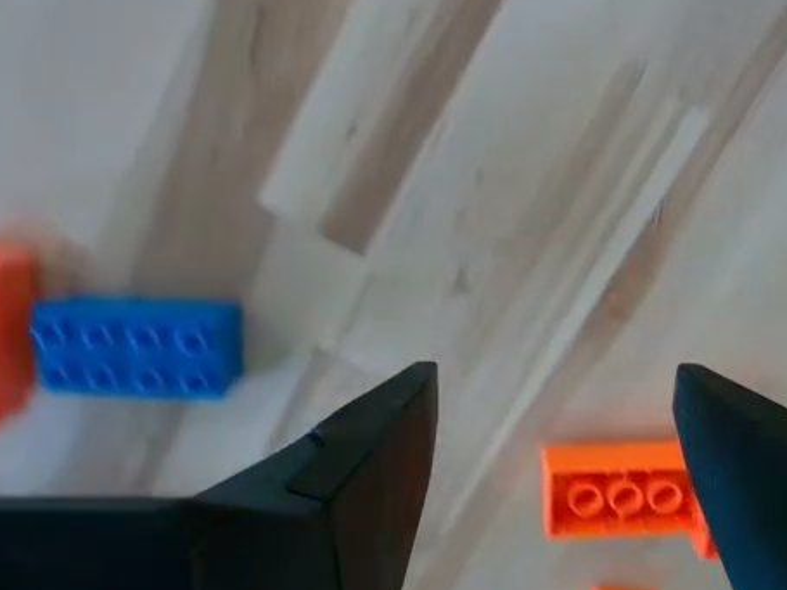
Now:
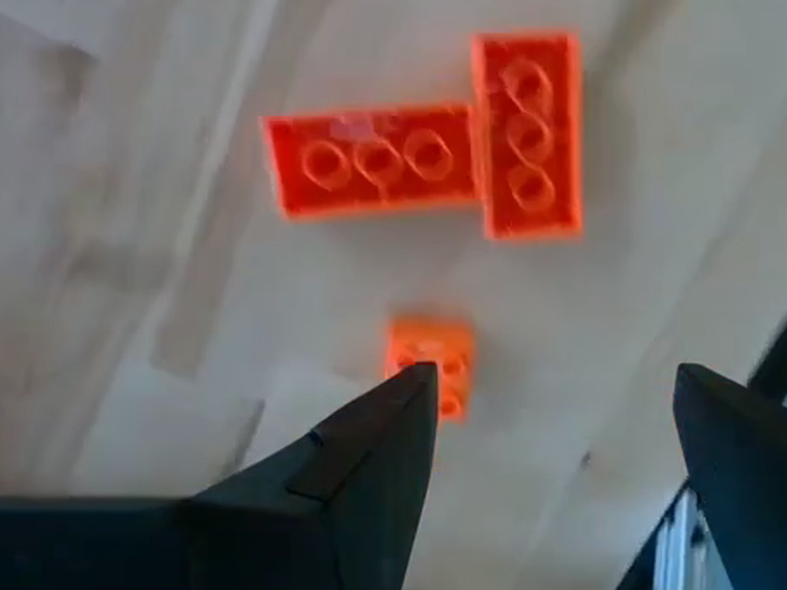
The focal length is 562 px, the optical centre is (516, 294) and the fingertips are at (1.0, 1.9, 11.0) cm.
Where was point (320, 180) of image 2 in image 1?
[579, 510]
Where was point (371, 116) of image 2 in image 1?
[629, 471]
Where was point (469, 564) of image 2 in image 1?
out of view
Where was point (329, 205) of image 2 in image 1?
[583, 527]
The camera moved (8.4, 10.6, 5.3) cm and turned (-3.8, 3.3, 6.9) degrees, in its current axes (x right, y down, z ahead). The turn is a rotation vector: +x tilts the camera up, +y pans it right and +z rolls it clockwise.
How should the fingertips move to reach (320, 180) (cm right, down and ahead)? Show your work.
Same point in image 1: (579, 510)
Lens distortion: small
Corrected for the turn = (579, 510) rotated by (3.8, -3.3, -6.9) degrees = (568, 460)
Shift in y = 460 - 180 = 280 px
Pixels from centre = 460 - 294 = 166 px
Depth = (focal length · move down - pixels from centre · move ahead) / shift = (562 · 10.6 - 166 · 5.3) / 280 = (5957.2 - 879.8) / 280 = 5077.4 / 280 = 18.1 cm
Right of the camera = (x - centre x) · depth / focal length = (320 - 516) · 18.1 / 562 = -6.3 cm
Down from the camera = (y - centre y) · depth / focal length = (180 - 294) · 18.1 / 562 = -3.7 cm
Offset = (right, down, depth) - fingertips = (-6.3, -3.7, 18.1) - (1.0, 1.9, 11.0) = (-7.3, -5.6, 7.1) cm
Between the fingers? no
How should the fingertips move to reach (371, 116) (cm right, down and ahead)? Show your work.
Same point in image 1: (629, 471)
Lens distortion: small
Corrected for the turn = (629, 471) rotated by (3.8, -3.3, -6.9) degrees = (612, 417)
Shift in y = 417 - 116 = 301 px
Pixels from centre = 417 - 294 = 123 px
Depth = (focal length · move down - pixels from centre · move ahead) / shift = (562 · 10.6 - 123 · 5.3) / 301 = (5957.2 - 651.9) / 301 = 5305.3 / 301 = 17.6 cm
Right of the camera = (x - centre x) · depth / focal length = (371 - 516) · 17.6 / 562 = -4.5 cm
Down from the camera = (y - centre y) · depth / focal length = (116 - 294) · 17.6 / 562 = -5.6 cm
Offset = (right, down, depth) - fingertips = (-4.5, -5.6, 17.6) - (1.0, 1.9, 11.0) = (-5.5, -7.5, 6.6) cm
Between the fingers? no
